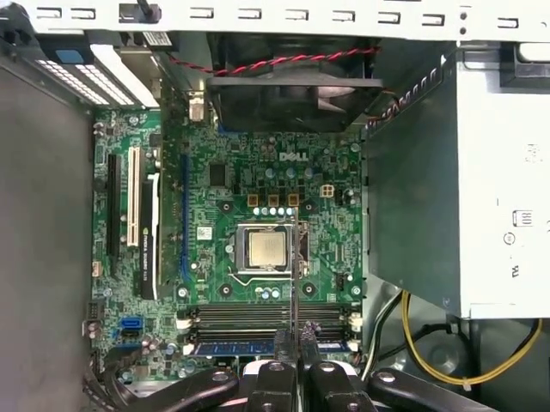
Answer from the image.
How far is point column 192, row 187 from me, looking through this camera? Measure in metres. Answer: 0.310 metres
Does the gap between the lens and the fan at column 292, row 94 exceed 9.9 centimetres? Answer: yes
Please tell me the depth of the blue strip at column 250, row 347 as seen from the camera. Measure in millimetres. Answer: 292 millimetres
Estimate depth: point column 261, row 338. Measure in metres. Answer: 0.303 metres
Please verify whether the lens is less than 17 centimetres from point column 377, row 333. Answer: no
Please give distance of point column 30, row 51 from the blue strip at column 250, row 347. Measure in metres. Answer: 0.262 metres
